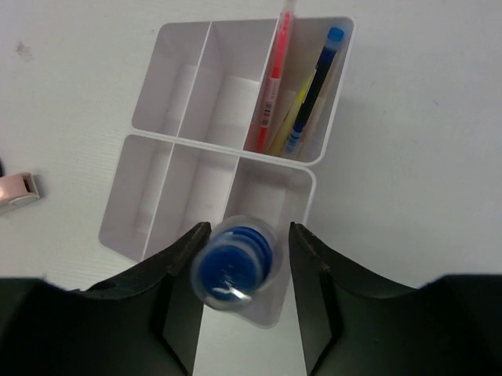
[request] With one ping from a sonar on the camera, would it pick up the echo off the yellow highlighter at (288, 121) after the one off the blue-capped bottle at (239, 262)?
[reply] yes
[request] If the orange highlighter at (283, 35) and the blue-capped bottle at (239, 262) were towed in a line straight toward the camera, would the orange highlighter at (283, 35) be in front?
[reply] no
